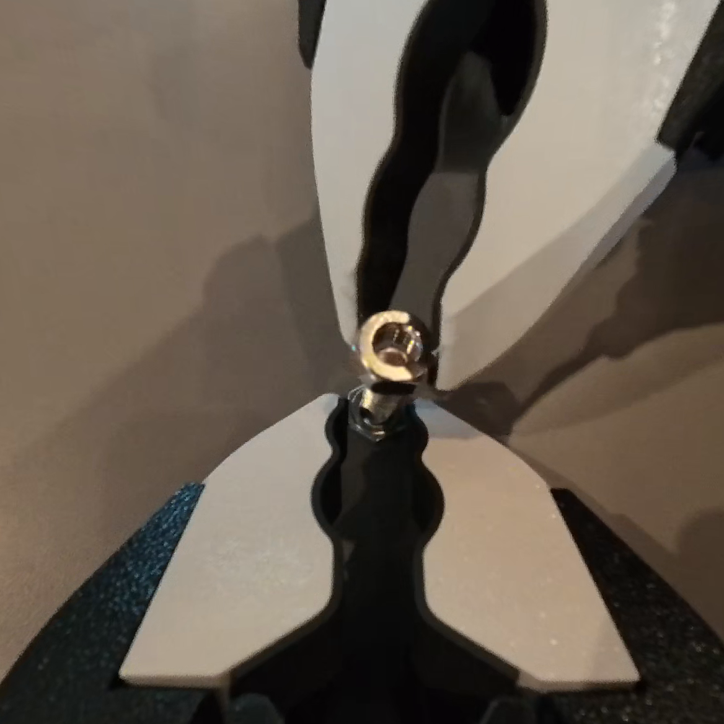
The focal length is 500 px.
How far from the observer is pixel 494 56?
0.120 metres

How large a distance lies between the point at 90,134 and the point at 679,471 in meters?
0.218

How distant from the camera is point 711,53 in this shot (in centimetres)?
7.3

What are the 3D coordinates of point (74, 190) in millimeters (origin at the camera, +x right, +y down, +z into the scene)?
(-91, -51, 174)

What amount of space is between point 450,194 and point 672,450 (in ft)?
0.363

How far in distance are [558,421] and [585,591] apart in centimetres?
8.6

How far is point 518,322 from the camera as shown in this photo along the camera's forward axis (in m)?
0.096

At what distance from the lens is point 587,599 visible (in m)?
0.068

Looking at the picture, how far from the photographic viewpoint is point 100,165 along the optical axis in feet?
0.587

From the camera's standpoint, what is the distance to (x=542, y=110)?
0.280 feet

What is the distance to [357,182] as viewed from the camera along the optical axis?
0.106m

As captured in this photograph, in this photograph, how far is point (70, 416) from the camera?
0.143m

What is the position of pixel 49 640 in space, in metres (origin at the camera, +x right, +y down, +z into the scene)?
(-0.042, 0.038, 0.063)

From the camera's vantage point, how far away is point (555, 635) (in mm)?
62

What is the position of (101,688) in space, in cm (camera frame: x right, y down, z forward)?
(-3.2, 4.1, 5.7)
